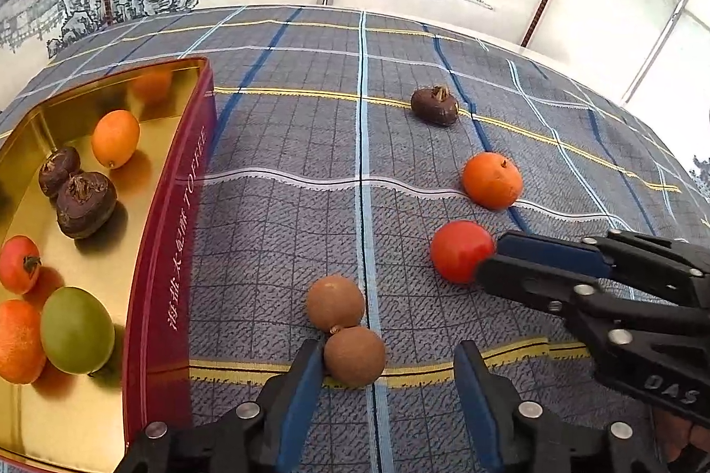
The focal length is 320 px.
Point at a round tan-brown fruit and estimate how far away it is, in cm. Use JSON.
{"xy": [355, 352], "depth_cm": 11.1}
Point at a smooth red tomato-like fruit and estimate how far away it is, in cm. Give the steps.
Location: (460, 245)
Endpoints: (440, 275), (478, 224)
Size in pixels = √((478 − 440)² + (275 − 224)²) = 64 px
Physical size ≈ 3.0 cm
Depth = focal length × physical size / size in pixels = 320 × 3.0 / 64 = 15.0 cm
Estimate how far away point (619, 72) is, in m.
0.690
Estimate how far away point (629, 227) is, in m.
0.244
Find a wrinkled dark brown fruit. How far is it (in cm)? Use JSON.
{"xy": [434, 105], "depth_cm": 22.7}
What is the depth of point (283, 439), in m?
0.068
